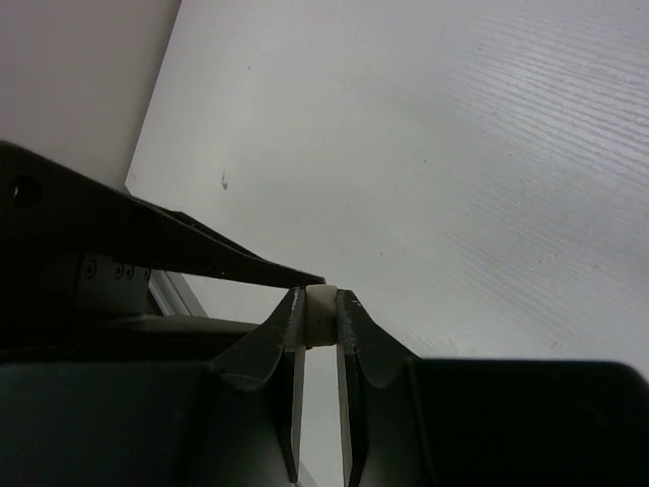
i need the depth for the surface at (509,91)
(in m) 0.247
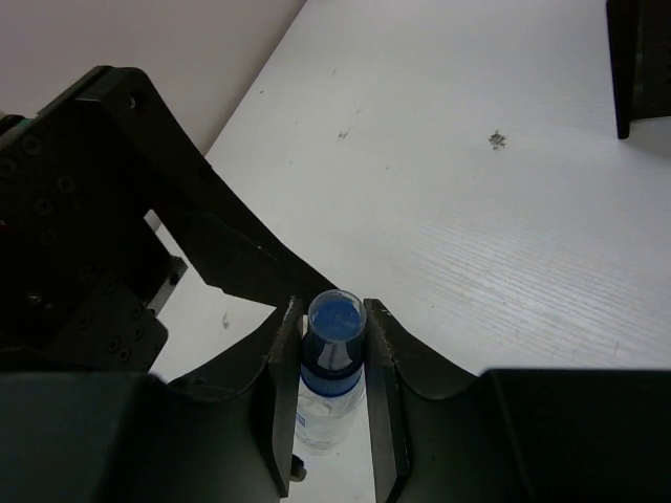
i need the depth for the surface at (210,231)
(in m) 0.157
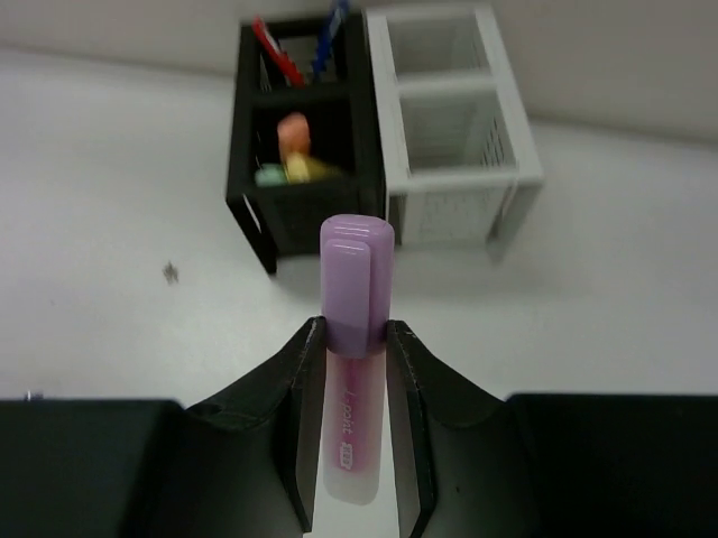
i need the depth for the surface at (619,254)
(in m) 0.405
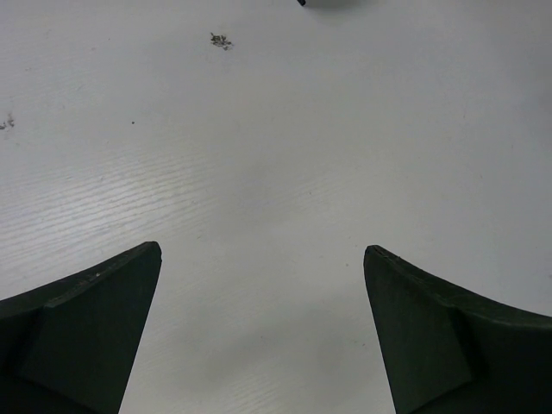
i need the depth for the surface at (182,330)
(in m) 0.277
